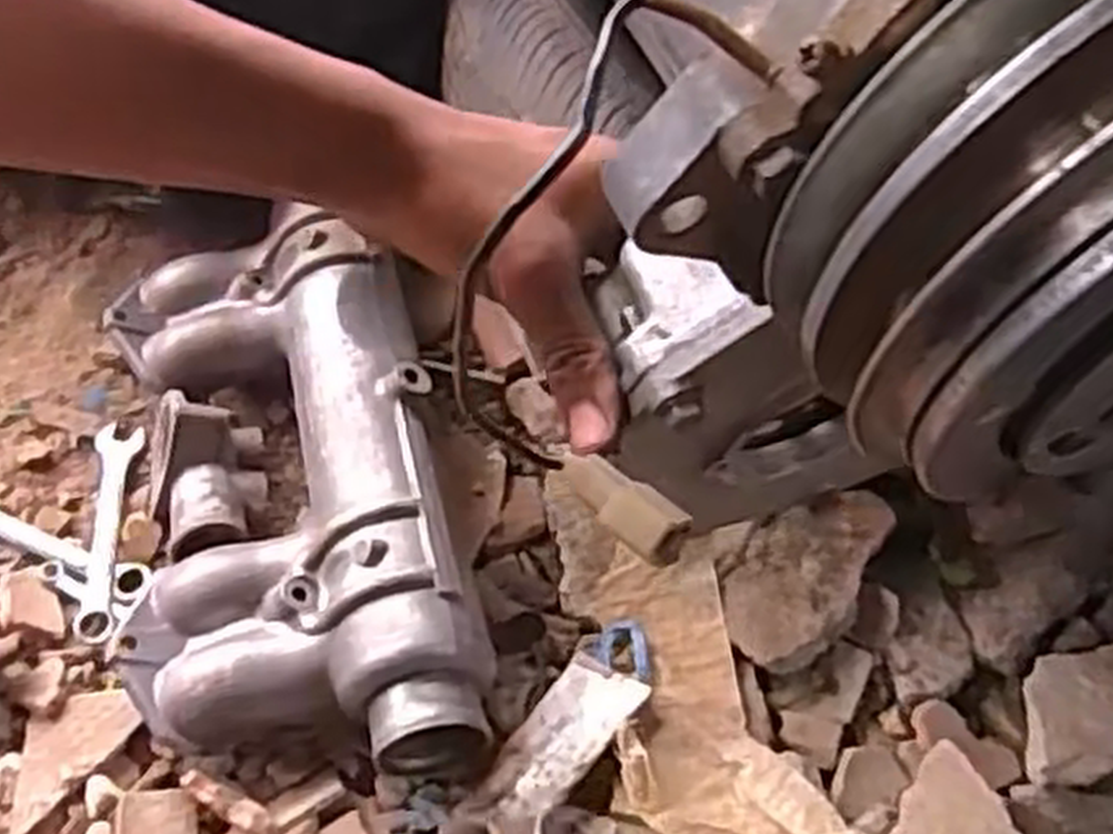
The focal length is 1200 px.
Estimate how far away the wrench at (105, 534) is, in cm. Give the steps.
Edge pixels: (116, 426), (91, 645)
Real size across the line of sight ≈ 12.4 cm
Size in pixels = sqrt((116 - 91)^2 + (645 - 426)^2) = 220 px
Depth = focal length * real size / size in pixels = 1200 * 12.4 / 220 = 67.6 cm
